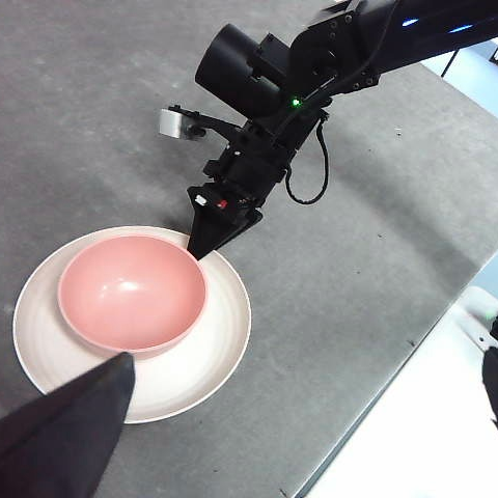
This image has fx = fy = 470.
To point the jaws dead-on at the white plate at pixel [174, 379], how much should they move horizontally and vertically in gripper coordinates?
Left: 124 millimetres / down: 188 millimetres
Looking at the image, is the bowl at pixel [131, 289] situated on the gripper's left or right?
Left
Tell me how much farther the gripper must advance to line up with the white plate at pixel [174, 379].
254 millimetres
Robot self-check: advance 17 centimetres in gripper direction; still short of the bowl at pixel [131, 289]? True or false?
True
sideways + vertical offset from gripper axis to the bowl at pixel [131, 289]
Left: 179 millimetres / down: 130 millimetres
